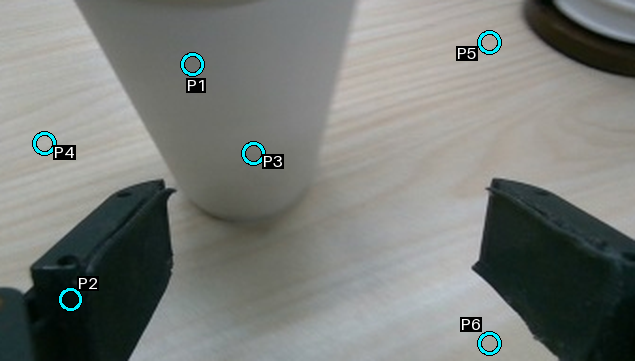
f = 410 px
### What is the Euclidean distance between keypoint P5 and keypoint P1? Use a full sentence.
Keypoint P1 lies at a distance from keypoint P5 of about 8.3 in.

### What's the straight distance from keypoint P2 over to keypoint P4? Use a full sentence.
The distance of keypoint P2 from keypoint P4 is about 6.2 in.

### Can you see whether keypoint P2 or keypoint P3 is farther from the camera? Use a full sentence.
In terms of distance to the camera, between keypoint P2 and keypoint P3 the larger belongs to keypoint P3.

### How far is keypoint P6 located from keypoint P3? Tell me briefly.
Straight-line distance, keypoint P6 to keypoint P3: 4.0 in.

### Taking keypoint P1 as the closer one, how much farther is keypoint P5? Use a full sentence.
Taking keypoint P1 as the reference, keypoint P5 is farther away by 6.1 in.

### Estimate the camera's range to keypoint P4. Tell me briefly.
From the lens, keypoint P4 is about 7.2 in away.

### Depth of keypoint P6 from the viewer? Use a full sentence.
The camera sees keypoint P6 at a depth of 5.6 in.

